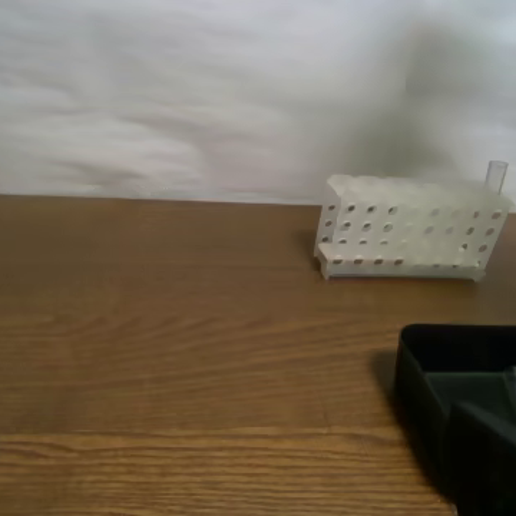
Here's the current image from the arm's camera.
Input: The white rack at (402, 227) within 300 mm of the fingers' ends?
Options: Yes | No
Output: No
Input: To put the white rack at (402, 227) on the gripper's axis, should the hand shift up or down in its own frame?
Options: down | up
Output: down
